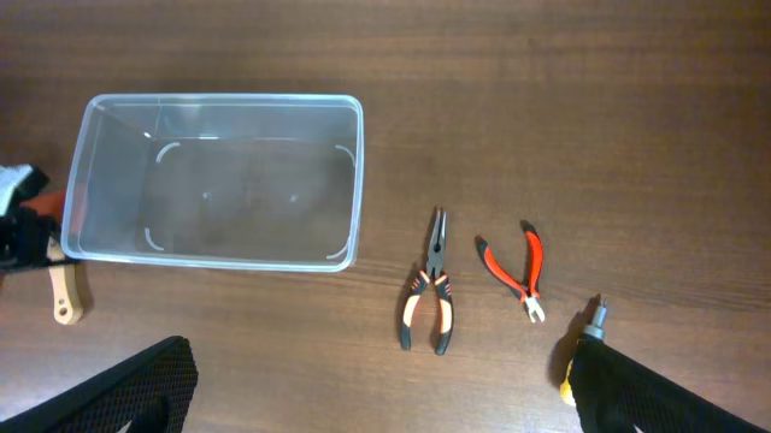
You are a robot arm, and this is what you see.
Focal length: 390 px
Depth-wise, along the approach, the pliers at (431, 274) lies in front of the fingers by 322 mm.
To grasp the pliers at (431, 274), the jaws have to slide right.
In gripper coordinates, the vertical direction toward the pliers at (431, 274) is down.
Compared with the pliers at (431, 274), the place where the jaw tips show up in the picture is lower.
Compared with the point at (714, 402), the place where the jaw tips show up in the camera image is higher.
